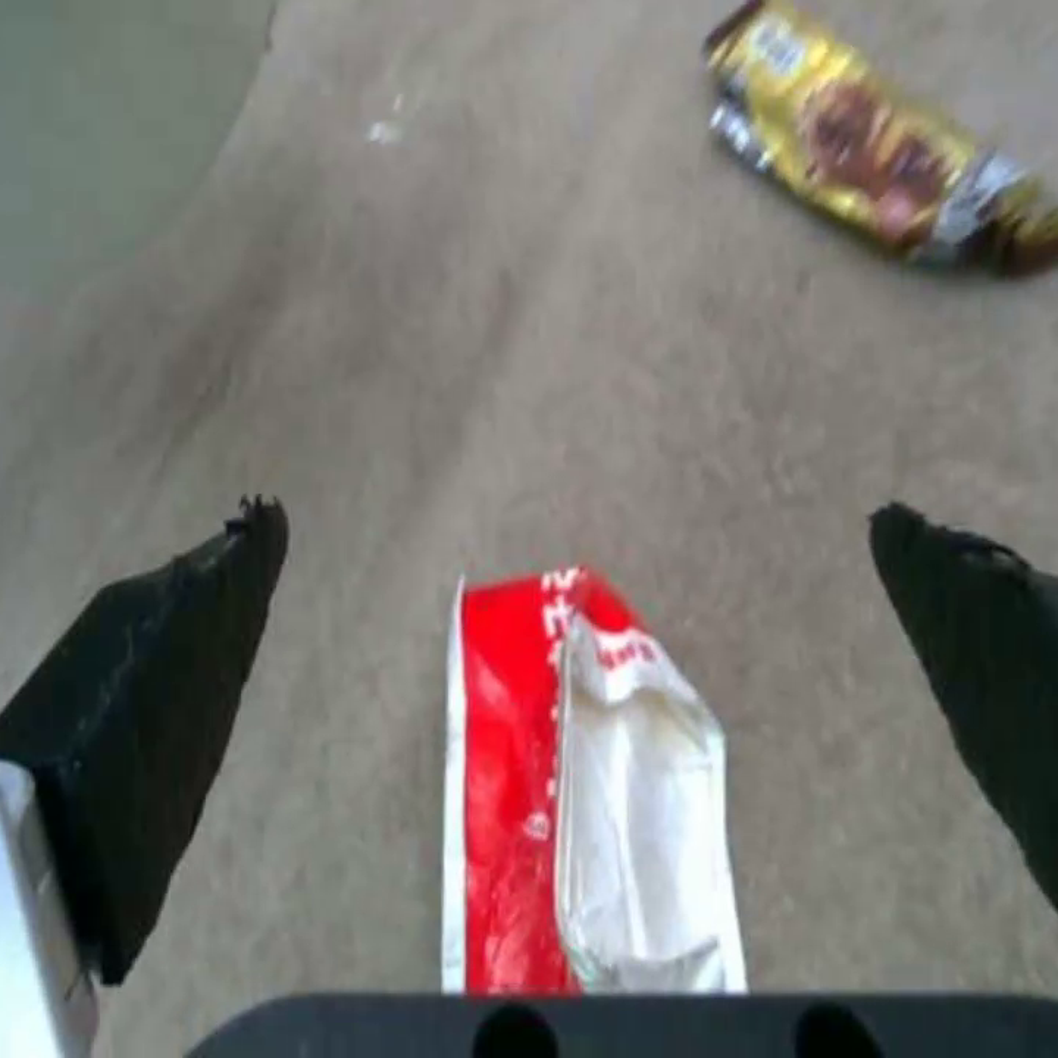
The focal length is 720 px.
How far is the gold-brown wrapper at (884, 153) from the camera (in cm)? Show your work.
Physical size ≈ 7.1 cm
Edges: (838, 220), (919, 103)
Size in the image = √((919 - 838)² + (220 - 103)²) = 142 px
Depth = focal length × physical size / size in the image = 720 × 7.1 / 142 = 36.0 cm
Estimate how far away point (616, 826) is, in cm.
22.7
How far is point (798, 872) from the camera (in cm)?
23.9
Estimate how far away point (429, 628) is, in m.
0.307
